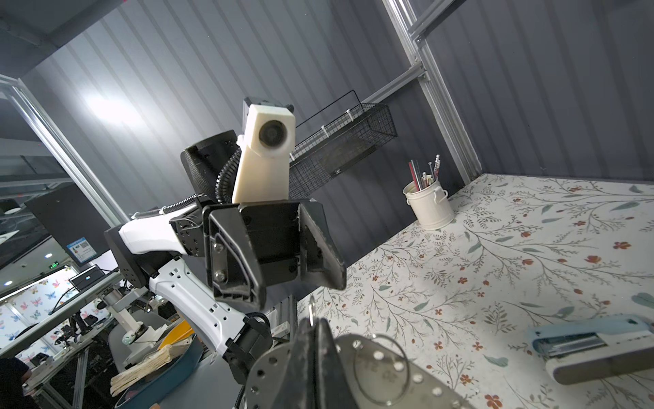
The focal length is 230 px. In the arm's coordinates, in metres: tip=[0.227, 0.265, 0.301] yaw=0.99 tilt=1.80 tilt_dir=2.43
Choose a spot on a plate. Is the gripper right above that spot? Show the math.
Plate: at (407, 389)
Spot straight below the gripper: below the image
Gap right in the image ~ 0.023 m
Gap up in the image ~ -0.010 m (as if seen from straight overhead; perspective puts the point's pixel above the landing spot)
Image right, in the arm's axes = (cos(yaw), sin(yaw)) = (cos(0.99), sin(0.99)) = (0.549, 0.836)
Image up, in the arm's axes = (-sin(yaw), cos(yaw)) = (-0.836, 0.549)
Move = gap right * image right + gap up * image up = 0.023 * (0.549, 0.836) + (-0.010) * (-0.836, 0.549) = (0.021, 0.014) m
New position = tip + move = (0.227, 0.265) + (0.021, 0.014) = (0.248, 0.279) m
Length of the move = sqrt(0.021**2 + 0.014**2) = 0.025 m
Lined up (within 0.02 m)? 0.025 >= 0.02, so no
